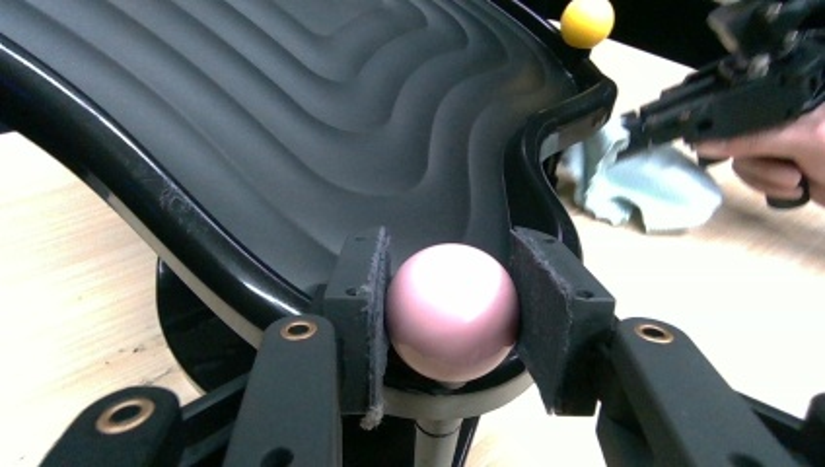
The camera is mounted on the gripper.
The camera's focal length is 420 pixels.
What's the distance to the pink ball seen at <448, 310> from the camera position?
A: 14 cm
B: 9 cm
B
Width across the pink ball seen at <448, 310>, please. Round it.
3 cm
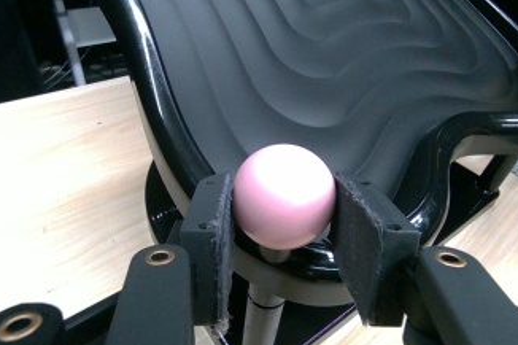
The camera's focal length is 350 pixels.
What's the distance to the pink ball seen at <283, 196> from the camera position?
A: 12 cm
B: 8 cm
B
